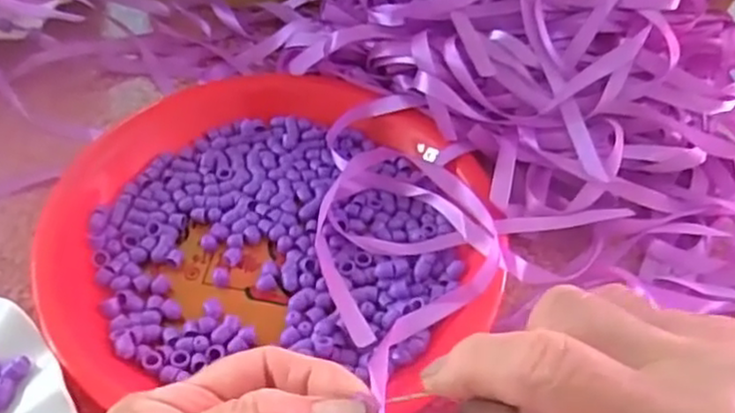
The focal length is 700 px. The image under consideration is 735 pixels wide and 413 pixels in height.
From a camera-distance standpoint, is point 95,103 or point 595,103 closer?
point 595,103

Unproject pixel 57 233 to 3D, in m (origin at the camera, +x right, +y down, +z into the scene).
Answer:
(-0.155, 0.014, 0.355)

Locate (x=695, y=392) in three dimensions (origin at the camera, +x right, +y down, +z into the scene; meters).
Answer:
(0.080, 0.046, 0.170)

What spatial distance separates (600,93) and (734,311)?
0.133m

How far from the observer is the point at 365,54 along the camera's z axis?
430 mm

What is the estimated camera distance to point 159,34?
1.589 ft

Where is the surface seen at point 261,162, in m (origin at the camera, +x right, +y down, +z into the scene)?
(-0.061, -0.025, 0.407)

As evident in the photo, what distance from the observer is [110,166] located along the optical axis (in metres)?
0.390

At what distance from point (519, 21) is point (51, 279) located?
0.931 feet

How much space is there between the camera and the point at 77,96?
446 millimetres

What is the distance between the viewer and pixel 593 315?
206 mm

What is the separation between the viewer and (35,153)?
0.418 meters

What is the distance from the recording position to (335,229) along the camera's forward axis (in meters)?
0.372

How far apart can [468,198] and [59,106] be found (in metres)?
0.262

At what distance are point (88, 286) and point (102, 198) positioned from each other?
54 mm

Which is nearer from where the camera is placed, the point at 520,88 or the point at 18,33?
the point at 520,88

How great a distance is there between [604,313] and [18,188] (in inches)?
13.13

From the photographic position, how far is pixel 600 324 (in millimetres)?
203

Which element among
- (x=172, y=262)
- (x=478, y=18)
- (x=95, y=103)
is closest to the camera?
(x=172, y=262)

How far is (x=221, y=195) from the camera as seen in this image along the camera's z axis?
38.8 centimetres

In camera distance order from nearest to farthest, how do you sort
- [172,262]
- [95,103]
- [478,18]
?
[172,262], [478,18], [95,103]

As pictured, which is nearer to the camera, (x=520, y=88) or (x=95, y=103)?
(x=520, y=88)

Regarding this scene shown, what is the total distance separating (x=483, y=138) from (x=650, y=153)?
9.5cm
